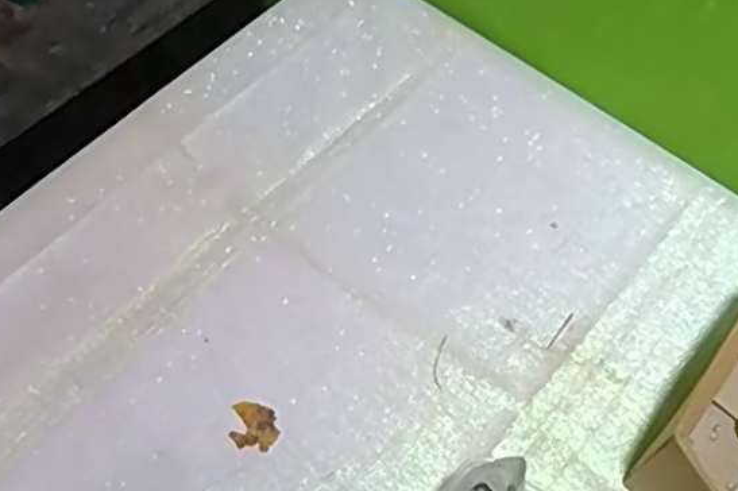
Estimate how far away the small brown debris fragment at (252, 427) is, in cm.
57.4
